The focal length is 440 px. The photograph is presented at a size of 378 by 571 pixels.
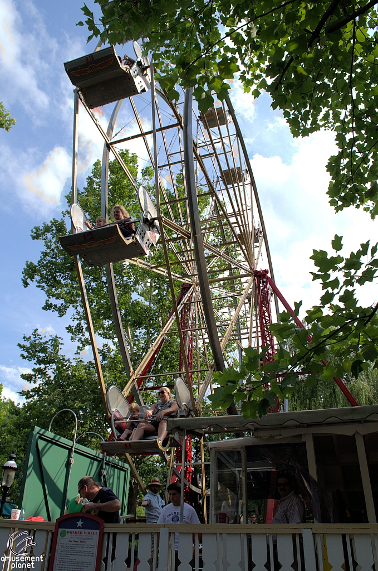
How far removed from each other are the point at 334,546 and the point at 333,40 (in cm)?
365

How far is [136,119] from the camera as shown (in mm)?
9602

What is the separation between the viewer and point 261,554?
9.97ft

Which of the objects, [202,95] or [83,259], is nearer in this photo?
[202,95]

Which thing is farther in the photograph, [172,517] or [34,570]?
[172,517]

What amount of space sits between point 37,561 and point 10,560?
0.77 ft

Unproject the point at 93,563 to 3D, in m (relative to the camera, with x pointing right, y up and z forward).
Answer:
(-0.73, -2.12, 3.33)

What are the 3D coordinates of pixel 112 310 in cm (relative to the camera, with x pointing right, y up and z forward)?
(-162, -54, 925)

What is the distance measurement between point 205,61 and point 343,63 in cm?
127

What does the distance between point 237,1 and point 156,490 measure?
6452 millimetres

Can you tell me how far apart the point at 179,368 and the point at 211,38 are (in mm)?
9814

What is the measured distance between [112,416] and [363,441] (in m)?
4.12

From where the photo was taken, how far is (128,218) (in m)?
7.86

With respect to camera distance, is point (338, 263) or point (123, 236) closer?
point (338, 263)

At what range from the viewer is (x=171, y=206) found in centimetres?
2041

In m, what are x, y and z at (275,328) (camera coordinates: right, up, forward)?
(0.71, -0.35, 3.58)

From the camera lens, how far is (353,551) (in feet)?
10.0

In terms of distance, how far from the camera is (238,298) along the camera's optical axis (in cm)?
1869

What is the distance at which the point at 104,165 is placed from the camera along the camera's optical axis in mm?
10312

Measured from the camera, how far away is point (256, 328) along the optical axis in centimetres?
1205

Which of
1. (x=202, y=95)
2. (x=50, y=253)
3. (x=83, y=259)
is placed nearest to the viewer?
(x=202, y=95)

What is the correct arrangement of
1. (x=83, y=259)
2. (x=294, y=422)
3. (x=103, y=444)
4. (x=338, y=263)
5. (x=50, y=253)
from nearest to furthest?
(x=338, y=263), (x=294, y=422), (x=103, y=444), (x=83, y=259), (x=50, y=253)

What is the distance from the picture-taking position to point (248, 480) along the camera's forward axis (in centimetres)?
528
